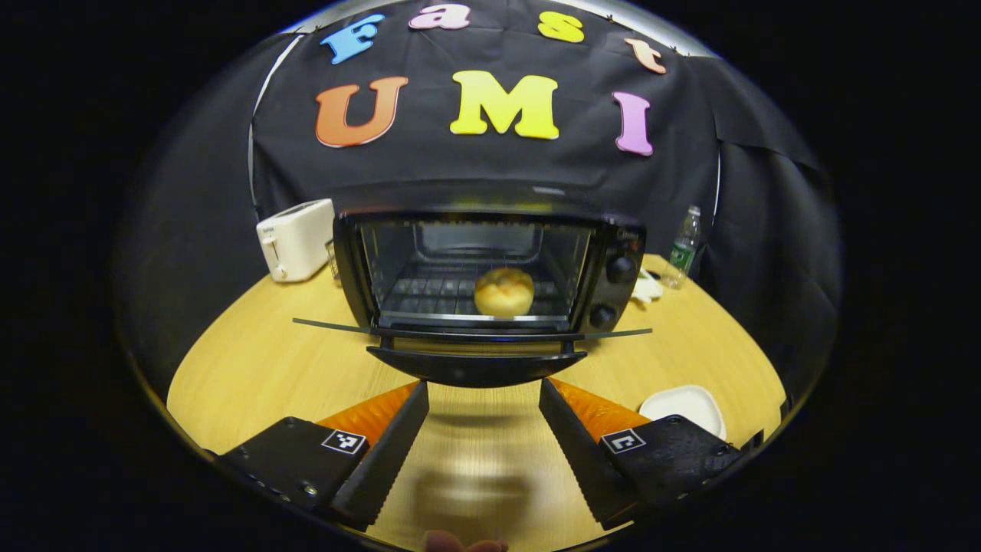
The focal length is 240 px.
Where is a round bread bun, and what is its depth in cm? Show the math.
Position in the image: (506, 288)
Edges: (474, 292), (533, 292)
Size in pixels = 533 − 474 = 59 px
Actual size ≈ 6.6 cm
Depth = focal length × actual size ÷ size in pixels = 240 × 6.6 ÷ 59 = 26.8 cm
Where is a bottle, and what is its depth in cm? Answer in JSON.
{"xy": [686, 240], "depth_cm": 37.2}
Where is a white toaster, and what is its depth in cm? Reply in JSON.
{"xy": [294, 232], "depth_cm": 35.6}
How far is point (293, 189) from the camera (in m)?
0.526
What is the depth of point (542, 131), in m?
0.567
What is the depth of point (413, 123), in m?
0.519
